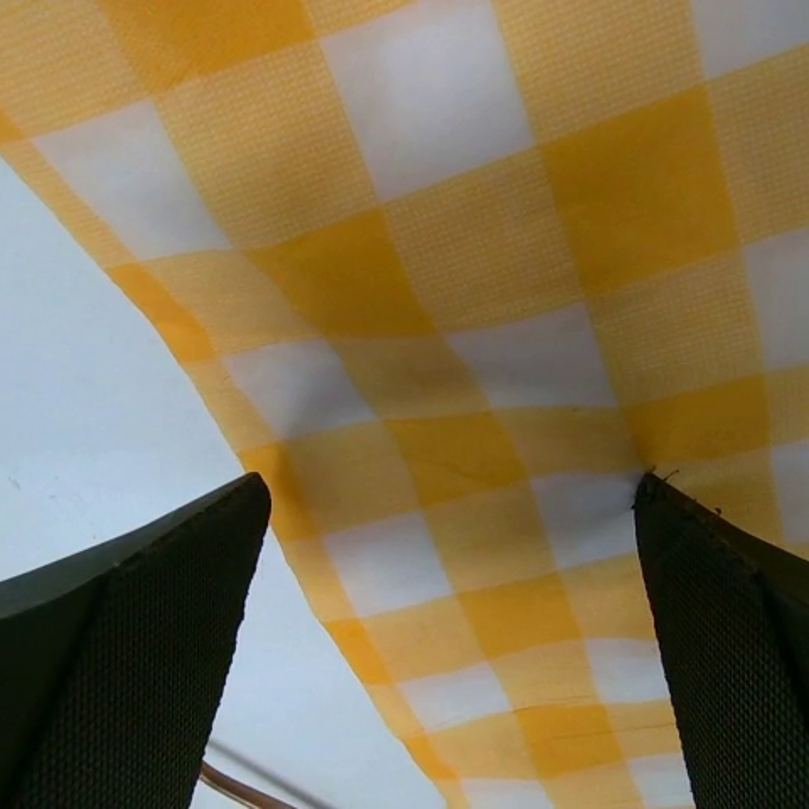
Operator: Relative to my gripper, is the thin brown rod seen at (231, 782) on the left or the right?
Robot: The lateral correction needed for the thin brown rod seen at (231, 782) is to the left.
Operator: Relative to my gripper, is the yellow-and-white checked cloth seen at (609, 253) on the left or the right?
Robot: The lateral correction needed for the yellow-and-white checked cloth seen at (609, 253) is to the right.
Operator: How far forward along the gripper's pointing direction does the yellow-and-white checked cloth seen at (609, 253) sit relative to the gripper's fingertips?
Robot: Ignoring sideways offset, the yellow-and-white checked cloth seen at (609, 253) is ahead of the fingertips along the approach axis by 1.4 centimeters.
